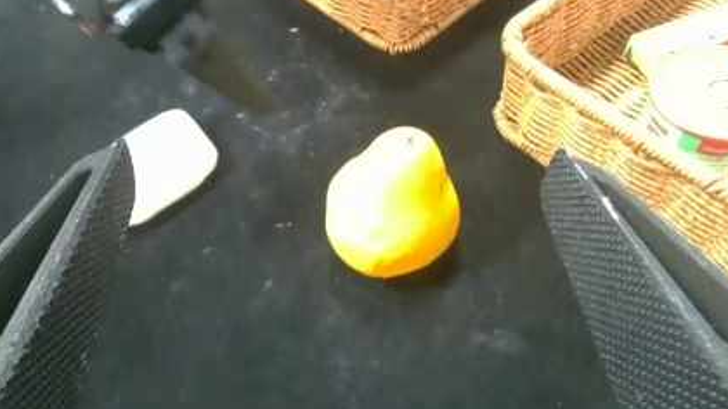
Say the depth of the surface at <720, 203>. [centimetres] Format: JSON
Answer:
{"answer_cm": 26.5}
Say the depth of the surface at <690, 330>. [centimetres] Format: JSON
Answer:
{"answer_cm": 8.6}
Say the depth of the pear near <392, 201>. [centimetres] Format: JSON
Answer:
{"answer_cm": 28.3}
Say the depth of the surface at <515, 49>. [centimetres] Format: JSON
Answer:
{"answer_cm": 31.6}
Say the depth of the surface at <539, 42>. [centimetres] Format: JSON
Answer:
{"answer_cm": 34.7}
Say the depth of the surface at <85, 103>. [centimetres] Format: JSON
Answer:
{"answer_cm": 43.3}
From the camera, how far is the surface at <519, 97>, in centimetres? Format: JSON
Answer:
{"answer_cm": 34.3}
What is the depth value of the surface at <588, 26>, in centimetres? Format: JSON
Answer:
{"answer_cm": 37.5}
